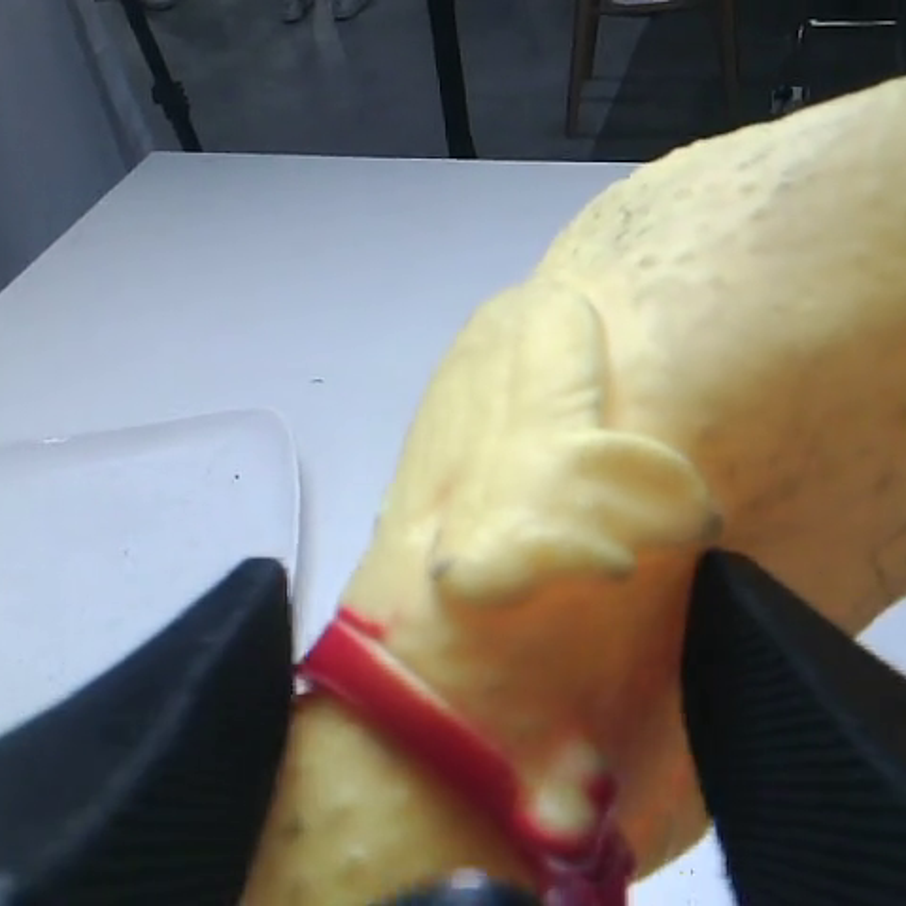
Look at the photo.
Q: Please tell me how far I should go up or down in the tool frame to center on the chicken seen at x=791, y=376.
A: 3.5 centimeters up
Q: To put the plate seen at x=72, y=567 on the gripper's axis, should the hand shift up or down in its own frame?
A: down
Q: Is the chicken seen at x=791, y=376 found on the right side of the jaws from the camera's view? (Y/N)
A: Y
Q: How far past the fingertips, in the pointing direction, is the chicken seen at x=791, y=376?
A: 1.1 centimeters
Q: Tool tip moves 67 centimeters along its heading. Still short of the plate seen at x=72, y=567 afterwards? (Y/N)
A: N
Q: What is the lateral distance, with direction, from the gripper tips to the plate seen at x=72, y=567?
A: 21.2 centimeters left
